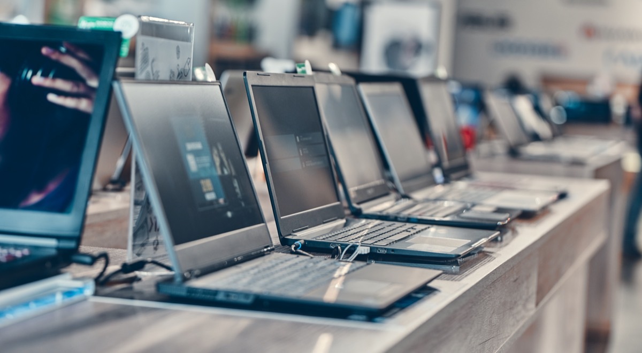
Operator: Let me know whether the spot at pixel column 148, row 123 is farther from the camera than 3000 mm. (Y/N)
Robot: N
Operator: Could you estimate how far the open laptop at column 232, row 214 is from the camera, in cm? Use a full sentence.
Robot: From where the picture was taken, the open laptop at column 232, row 214 is about 141.1 cm away.
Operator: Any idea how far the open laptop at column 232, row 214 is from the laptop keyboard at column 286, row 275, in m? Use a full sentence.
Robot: The straight-line distance between the open laptop at column 232, row 214 and the laptop keyboard at column 286, row 275 is 0.133 m.
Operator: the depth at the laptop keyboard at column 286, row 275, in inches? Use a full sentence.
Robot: The laptop keyboard at column 286, row 275 is at a depth of 52.0 in.
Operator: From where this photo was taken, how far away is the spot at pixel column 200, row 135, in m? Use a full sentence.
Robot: The camera sees the spot at pixel column 200, row 135 at a depth of 1.407 m.
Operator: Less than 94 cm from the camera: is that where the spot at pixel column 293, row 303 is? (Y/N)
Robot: N
